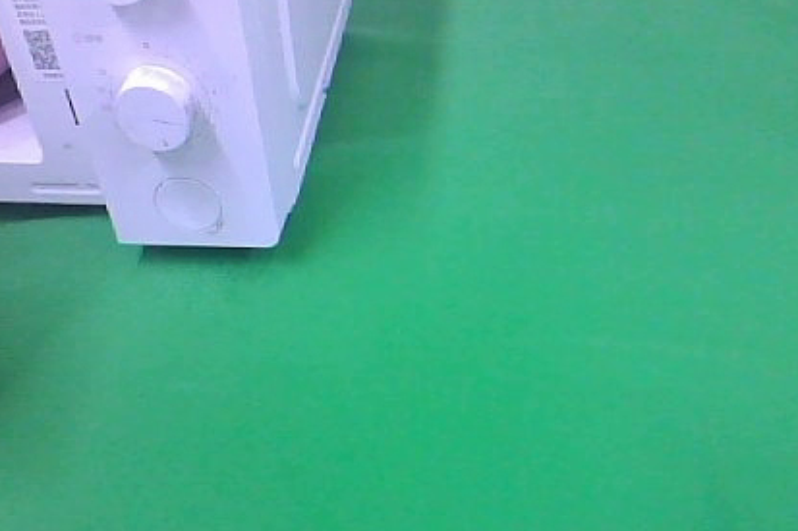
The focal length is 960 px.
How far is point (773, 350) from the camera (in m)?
0.48
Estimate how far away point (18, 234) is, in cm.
57.2
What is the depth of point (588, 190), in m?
0.57
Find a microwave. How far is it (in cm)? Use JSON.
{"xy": [145, 80], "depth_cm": 44.5}
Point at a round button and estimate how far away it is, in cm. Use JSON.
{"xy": [188, 203], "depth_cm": 50.8}
